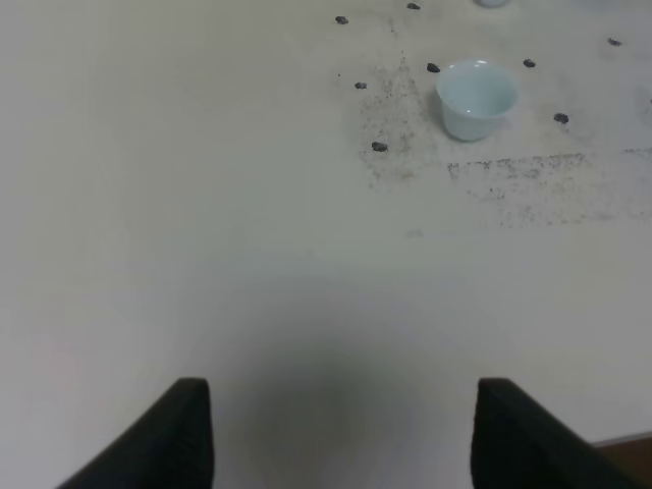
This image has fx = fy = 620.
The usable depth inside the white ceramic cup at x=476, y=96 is 27 millimetres.
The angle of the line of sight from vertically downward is 34 deg.
